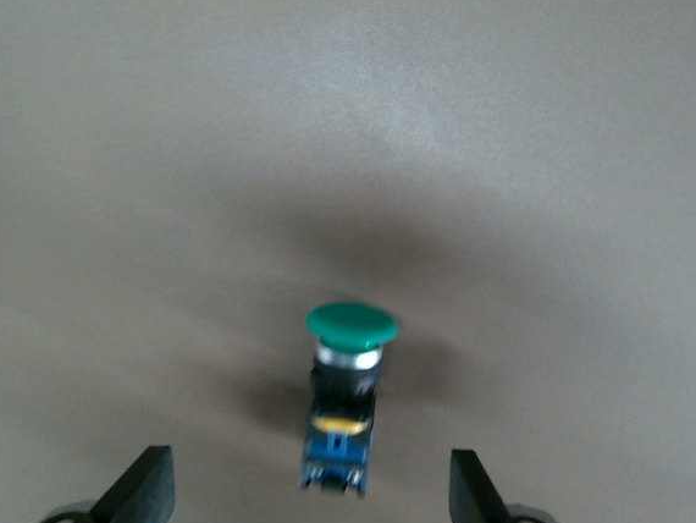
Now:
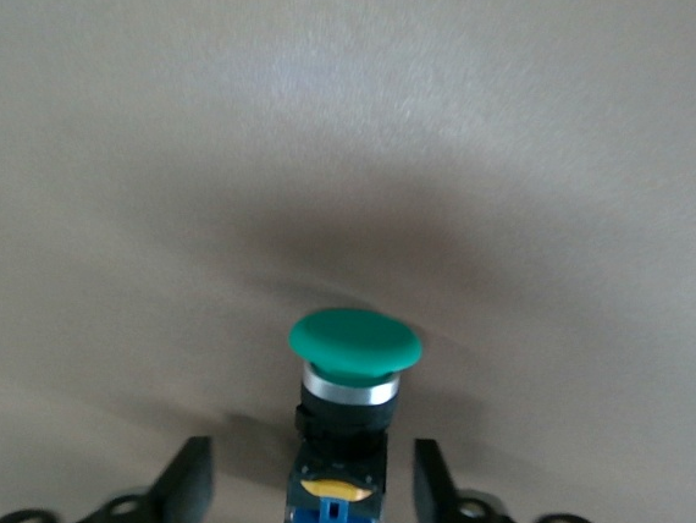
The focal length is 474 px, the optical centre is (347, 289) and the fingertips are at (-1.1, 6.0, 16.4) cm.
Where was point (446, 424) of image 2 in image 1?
[422, 374]
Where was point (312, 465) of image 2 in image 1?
[322, 410]
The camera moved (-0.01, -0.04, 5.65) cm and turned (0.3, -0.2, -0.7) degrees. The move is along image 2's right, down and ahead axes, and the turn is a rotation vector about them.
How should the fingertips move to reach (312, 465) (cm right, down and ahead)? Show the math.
Match in image 1: (322, 410)
Lens distortion: small
Corrected for the turn = (322, 410) rotated by (-0.3, 0.2, 0.7) degrees = (322, 412)
Shift in y = 412 - 465 = -53 px
Pixels from centre = 412 - 289 = 123 px
Depth = (focal length * move down - pixels from centre * move ahead) / shift = (474 * (-0.04) - 123 * 5.65) / (-53) = (-18.96 - 694.95) / (-53) = -713.91 / (-53) = 13.5 cm
Right of the camera = (x - centre x) * depth / focal length = (312 - 347) * 13.5 / 474 = -1.0 cm
Down from the camera = (y - centre y) * depth / focal length = (465 - 289) * 13.5 / 474 = 5.0 cm
Offset = (right, down, depth) - fingertips = (-1.0, 5.0, 13.5) - (-1.1, 6.0, 16.4) = (0.1, -1.0, -2.9) cm
Between the fingers? maybe
